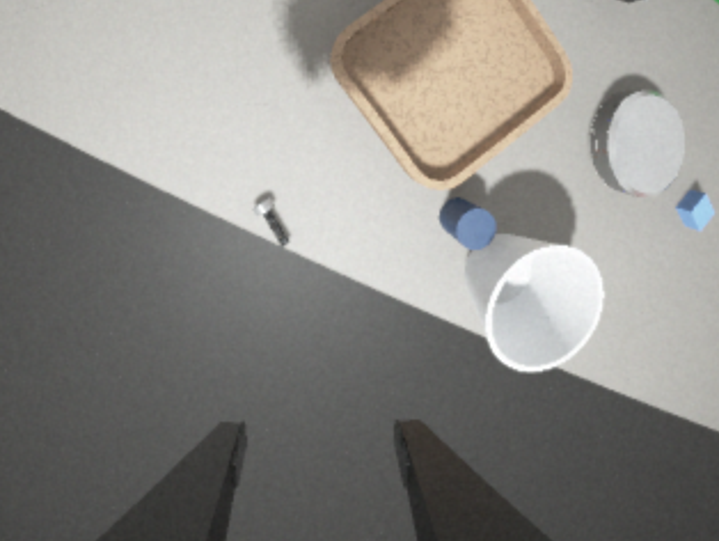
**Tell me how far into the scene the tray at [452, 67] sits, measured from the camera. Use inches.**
12.8

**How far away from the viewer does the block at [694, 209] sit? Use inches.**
14.2

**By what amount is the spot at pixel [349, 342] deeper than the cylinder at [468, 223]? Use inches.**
38.4

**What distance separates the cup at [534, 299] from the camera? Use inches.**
14.4

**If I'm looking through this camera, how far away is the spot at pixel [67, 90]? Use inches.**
11.8

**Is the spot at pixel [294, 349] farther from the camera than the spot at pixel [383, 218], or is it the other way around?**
spot at pixel [294, 349]

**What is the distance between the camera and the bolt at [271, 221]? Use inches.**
13.3

